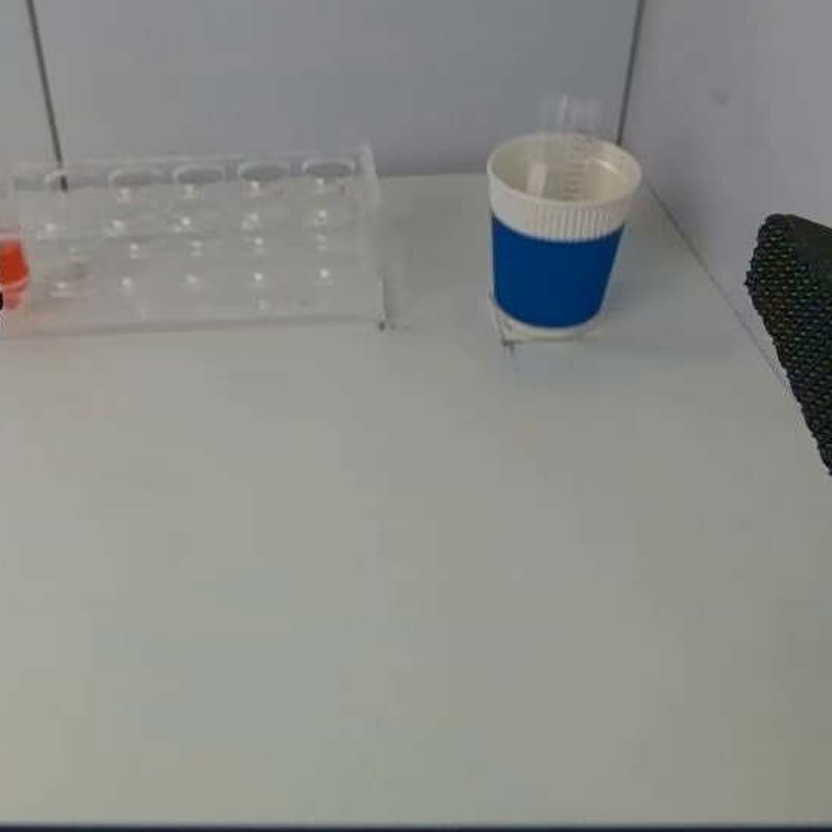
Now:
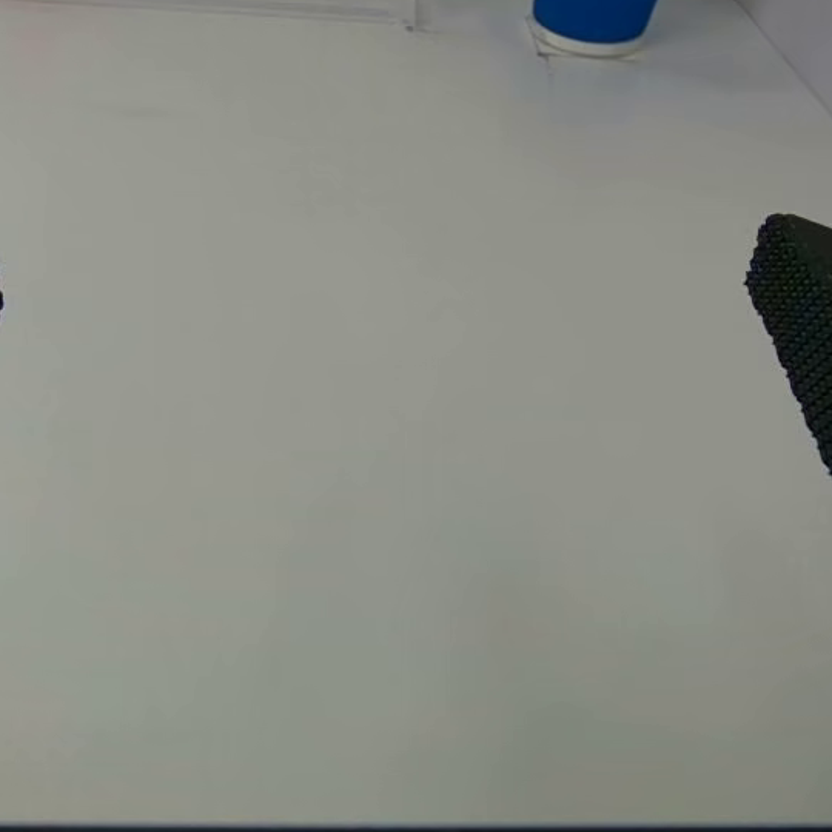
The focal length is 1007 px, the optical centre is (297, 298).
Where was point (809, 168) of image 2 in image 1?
[766, 460]
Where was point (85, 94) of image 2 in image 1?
[85, 457]
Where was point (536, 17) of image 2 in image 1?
[498, 301]
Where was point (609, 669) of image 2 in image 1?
out of view
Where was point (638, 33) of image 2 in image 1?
[594, 313]
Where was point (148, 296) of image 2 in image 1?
[164, 719]
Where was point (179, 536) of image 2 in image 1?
out of view
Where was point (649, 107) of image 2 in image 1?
[611, 400]
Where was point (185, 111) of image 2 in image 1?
[180, 468]
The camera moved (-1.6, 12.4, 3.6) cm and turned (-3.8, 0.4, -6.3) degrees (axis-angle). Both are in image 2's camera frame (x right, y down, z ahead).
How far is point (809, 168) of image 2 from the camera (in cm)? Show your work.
Same point in image 1: (766, 460)
Lens distortion: small
Corrected for the turn = (766, 460) rotated by (3.8, -0.4, 6.3) degrees = (736, 441)
Parallax in y = 441 - 168 = 273 px
Pixels from centre = 441 - 298 = 143 px
Depth = (focal length × move down - pixels from centre × move ahead) / parallax = (1007 × 12.4 - 143 × 3.6) / 273 = (12486.8 - 514.8) / 273 = 11972 / 273 = 43.9 cm
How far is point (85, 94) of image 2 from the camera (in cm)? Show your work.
Same point in image 1: (85, 457)
Lens distortion: small
Corrected for the turn = (85, 457) rotated by (3.8, -0.4, 6.3) degrees = (67, 365)
Parallax in y = 365 - 94 = 271 px
Pixels from centre = 365 - 298 = 67 px
Depth = (focal length × move down - pixels from centre × move ahead) / parallax = (1007 × 12.4 - 67 × 3.6) / 271 = (12486.8 - 241.2) / 271 = 12245.6 / 271 = 45.2 cm
